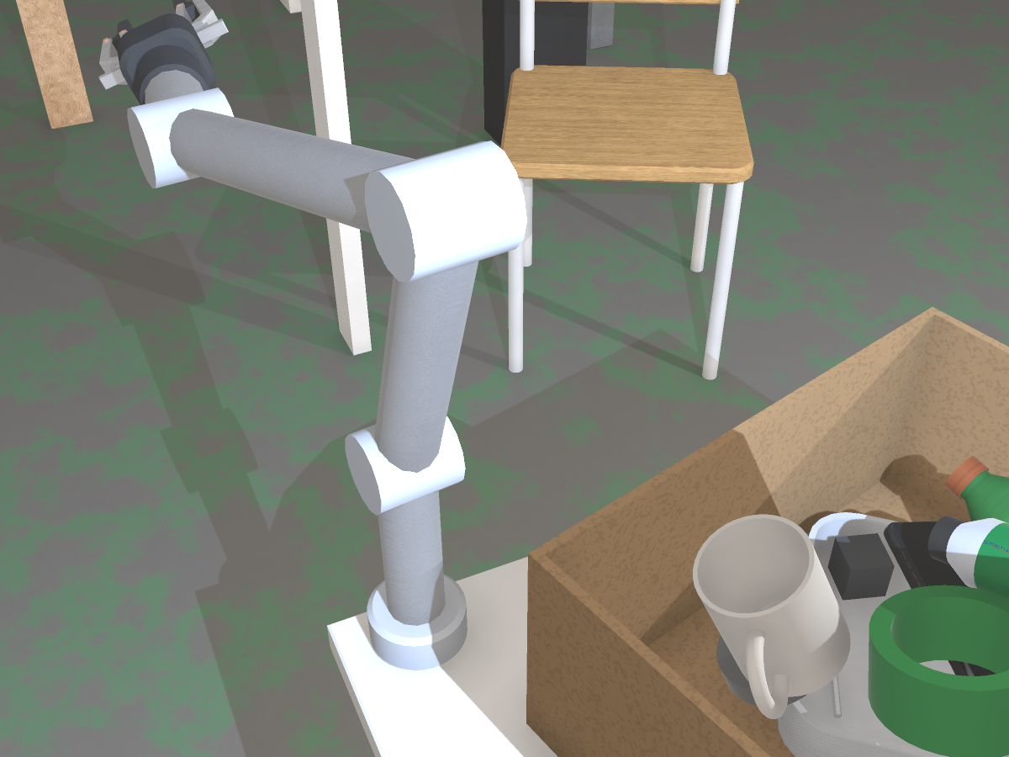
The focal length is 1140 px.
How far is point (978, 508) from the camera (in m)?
0.80
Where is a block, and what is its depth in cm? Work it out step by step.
Location: (860, 566)
Edge pixels: (858, 534), (864, 597)
Size in the image = √((864 − 858)² + (597 − 534)²) = 63 px
Actual size ≈ 4.7 cm
Distance = focal length × actual size ÷ size in the image = 1140 × 4.7 ÷ 63 = 85.0 cm
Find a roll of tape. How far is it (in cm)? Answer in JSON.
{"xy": [936, 696], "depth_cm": 63.6}
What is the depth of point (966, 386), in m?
0.87
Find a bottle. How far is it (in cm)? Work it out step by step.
Location: (974, 551)
Edge pixels: (967, 586), (971, 522)
Size in the image = √((971 − 967)² + (586 − 522)²) = 64 px
Actual size ≈ 4.0 cm
Distance = focal length × actual size ÷ size in the image = 1140 × 4.0 ÷ 64 = 71.2 cm
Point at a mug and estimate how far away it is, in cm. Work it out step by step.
Location: (780, 633)
Edge pixels: (730, 522), (818, 689)
Size in the image = √((818 − 730)² + (689 − 522)²) = 189 px
Actual size ≈ 11.6 cm
Distance = focal length × actual size ÷ size in the image = 1140 × 11.6 ÷ 189 = 70.0 cm
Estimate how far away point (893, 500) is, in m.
0.94
